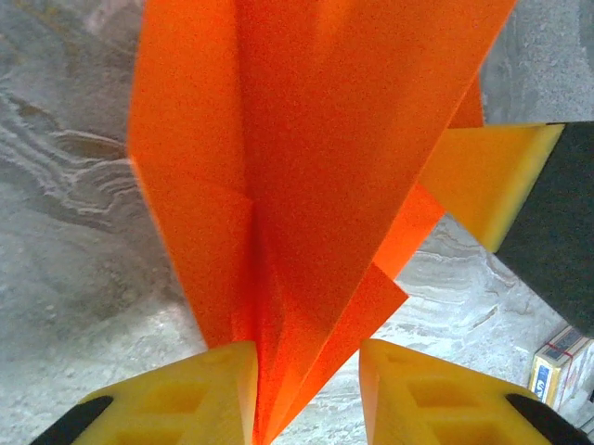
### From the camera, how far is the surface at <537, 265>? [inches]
3.6 inches, roughly.

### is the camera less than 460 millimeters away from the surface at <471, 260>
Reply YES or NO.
YES.

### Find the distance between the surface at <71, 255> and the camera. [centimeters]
Maybe 8.7 centimeters.

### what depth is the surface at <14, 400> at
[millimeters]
The camera is 89 millimeters from the surface at <14, 400>.

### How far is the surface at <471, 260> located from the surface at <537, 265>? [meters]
Close to 0.101 meters.

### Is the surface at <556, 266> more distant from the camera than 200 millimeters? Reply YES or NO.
NO.

